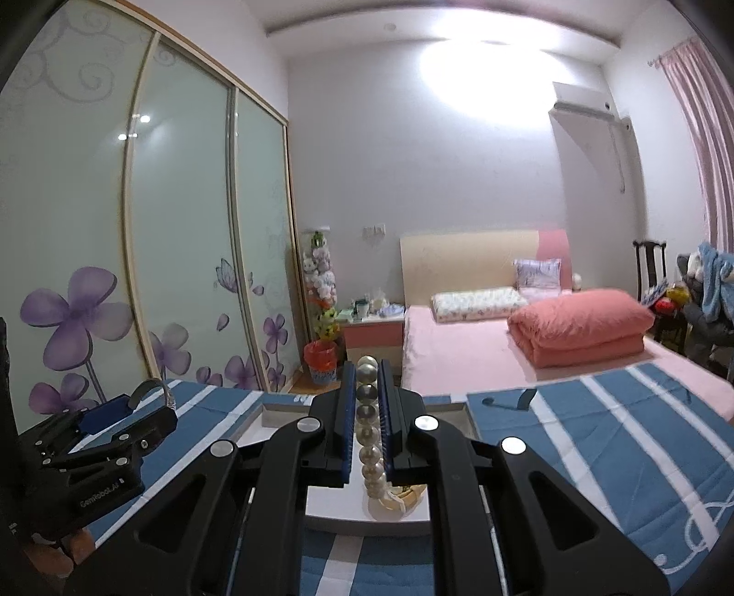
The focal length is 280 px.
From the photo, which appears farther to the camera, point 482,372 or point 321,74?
point 321,74

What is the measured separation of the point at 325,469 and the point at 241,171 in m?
1.90

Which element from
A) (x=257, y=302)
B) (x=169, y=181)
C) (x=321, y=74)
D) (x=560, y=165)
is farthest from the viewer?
(x=321, y=74)

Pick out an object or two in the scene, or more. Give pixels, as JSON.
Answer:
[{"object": "pearl strand", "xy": [369, 440]}]

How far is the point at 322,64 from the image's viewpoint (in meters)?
2.05

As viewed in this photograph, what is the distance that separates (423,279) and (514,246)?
0.81 m

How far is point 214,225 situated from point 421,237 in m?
1.51

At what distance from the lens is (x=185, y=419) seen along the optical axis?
1.368 feet

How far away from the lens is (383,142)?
6.972 feet

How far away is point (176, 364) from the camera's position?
101.3 centimetres

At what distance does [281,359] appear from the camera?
1.96 metres

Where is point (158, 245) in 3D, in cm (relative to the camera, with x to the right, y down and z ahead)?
(-88.3, -22.1, 95.0)

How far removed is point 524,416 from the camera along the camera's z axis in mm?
353

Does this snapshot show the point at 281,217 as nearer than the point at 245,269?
No

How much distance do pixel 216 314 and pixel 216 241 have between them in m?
0.40

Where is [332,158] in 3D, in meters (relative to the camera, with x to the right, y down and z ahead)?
(-0.296, -1.193, 2.213)

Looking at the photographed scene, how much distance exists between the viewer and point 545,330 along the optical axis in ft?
3.28

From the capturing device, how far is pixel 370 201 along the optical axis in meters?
2.23
